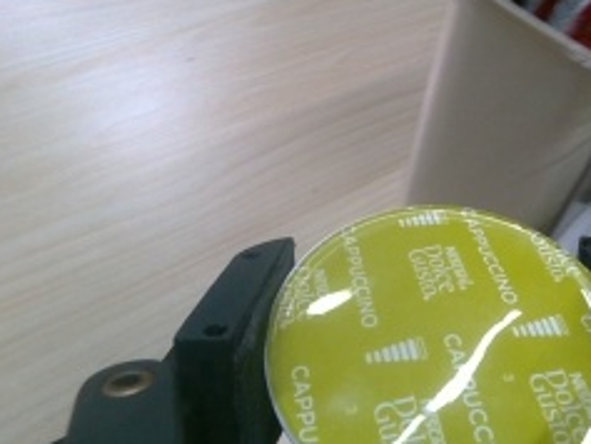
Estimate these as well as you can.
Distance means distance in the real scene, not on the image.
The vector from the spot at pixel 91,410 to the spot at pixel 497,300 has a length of 55 mm.
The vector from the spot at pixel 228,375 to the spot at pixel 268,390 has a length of 12 mm.
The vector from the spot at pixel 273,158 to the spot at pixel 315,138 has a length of 32 mm.
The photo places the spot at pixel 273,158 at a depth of 312 mm.
